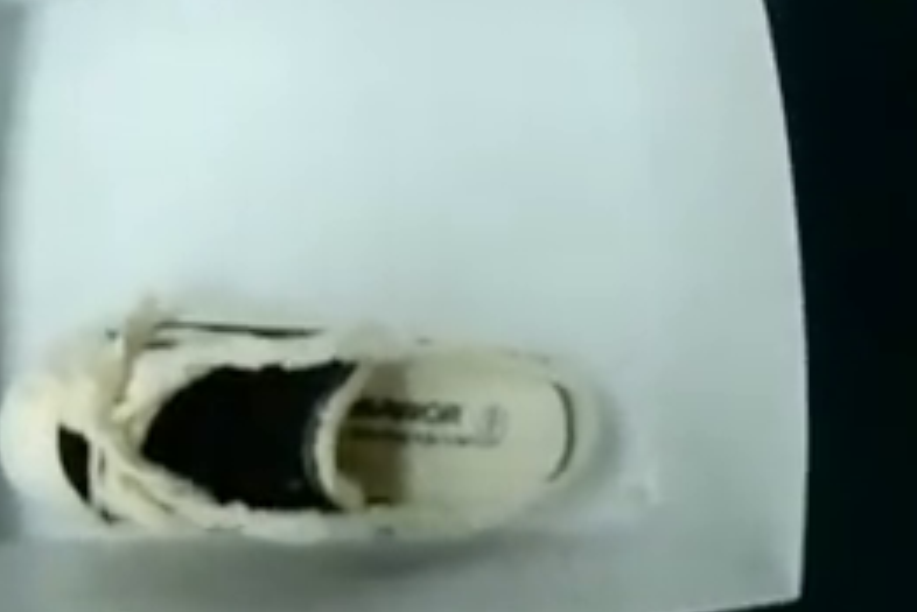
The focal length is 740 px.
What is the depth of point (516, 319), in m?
0.342
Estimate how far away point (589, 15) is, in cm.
34.0
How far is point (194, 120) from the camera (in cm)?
33.8
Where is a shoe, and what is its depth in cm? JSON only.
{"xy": [183, 428], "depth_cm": 28.3}
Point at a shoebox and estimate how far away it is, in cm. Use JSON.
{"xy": [400, 54], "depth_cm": 33.9}
